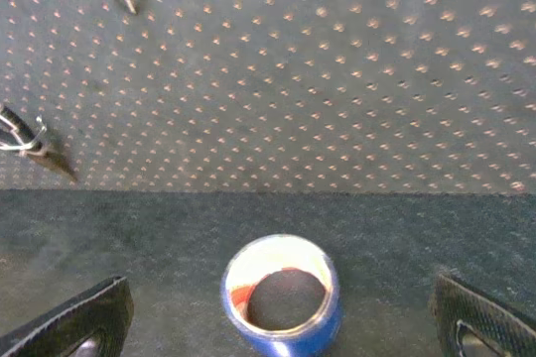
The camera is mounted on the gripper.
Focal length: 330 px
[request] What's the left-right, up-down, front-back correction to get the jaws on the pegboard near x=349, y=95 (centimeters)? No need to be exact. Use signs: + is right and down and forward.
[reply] (6, -1, 21)
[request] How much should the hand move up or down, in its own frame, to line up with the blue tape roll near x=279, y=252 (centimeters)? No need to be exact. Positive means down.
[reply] 12
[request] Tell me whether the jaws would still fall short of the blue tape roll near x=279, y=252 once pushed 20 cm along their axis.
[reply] nope
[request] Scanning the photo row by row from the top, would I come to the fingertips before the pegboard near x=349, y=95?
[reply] nope
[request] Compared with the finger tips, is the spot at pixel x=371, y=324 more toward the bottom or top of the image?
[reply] bottom
